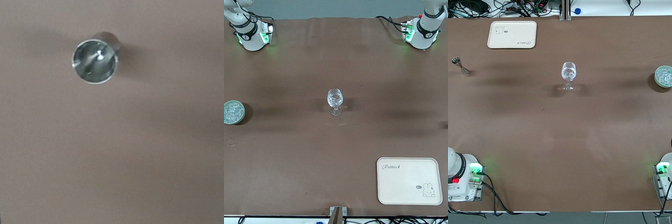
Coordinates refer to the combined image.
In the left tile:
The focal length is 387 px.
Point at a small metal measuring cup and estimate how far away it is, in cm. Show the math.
Location: (95, 61)
Endpoints: (72, 54), (118, 60)
Size in pixels = sqrt((118 - 72)^2 + (60 - 54)^2) = 46 px
True size: about 4.9 cm
Depth = focal length * true size / size in pixels = 387 * 4.9 / 46 = 41.2 cm
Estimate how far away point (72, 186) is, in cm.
57.2
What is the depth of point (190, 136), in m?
0.551
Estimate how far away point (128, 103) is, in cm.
54.0
